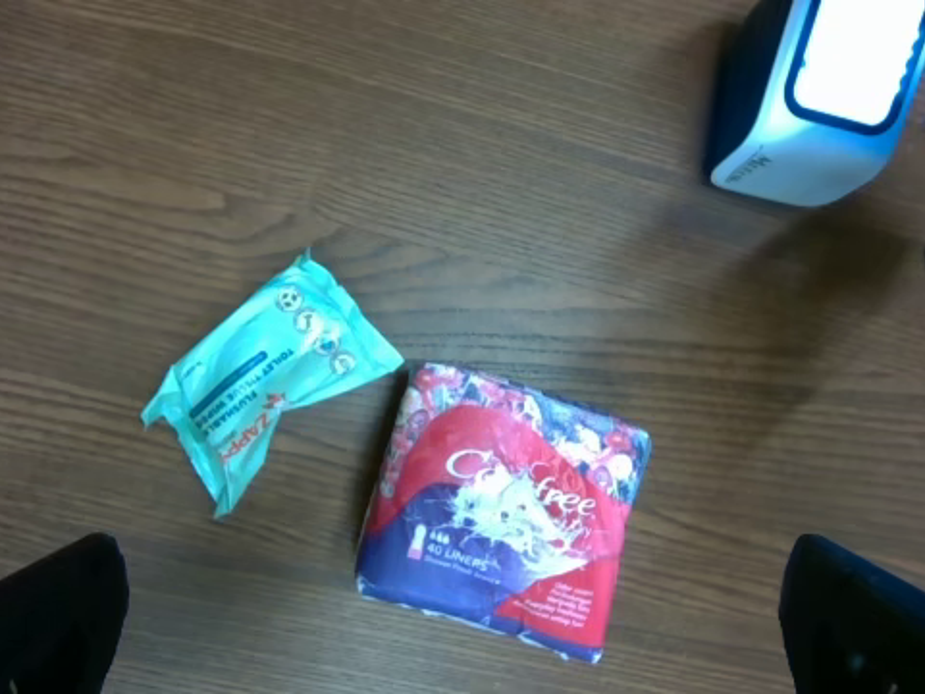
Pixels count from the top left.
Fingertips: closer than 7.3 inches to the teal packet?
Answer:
No
